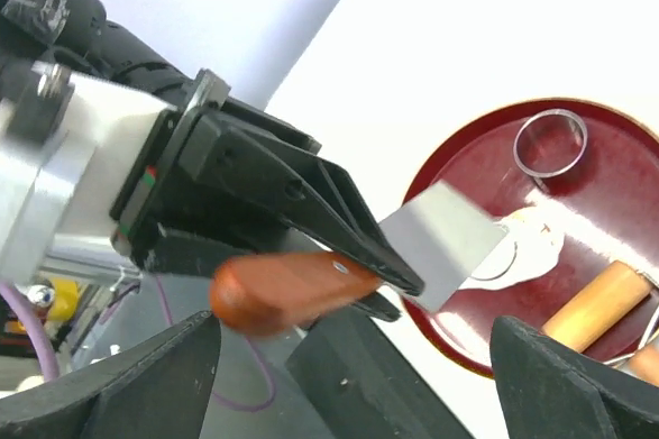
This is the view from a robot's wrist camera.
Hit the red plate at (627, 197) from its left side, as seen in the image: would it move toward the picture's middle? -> no
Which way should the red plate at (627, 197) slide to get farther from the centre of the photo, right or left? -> right
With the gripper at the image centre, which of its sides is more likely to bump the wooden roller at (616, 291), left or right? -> right
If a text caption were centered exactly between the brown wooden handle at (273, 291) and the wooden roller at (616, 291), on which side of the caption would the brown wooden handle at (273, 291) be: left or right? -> left
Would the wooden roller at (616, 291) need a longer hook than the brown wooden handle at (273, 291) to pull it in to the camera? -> yes
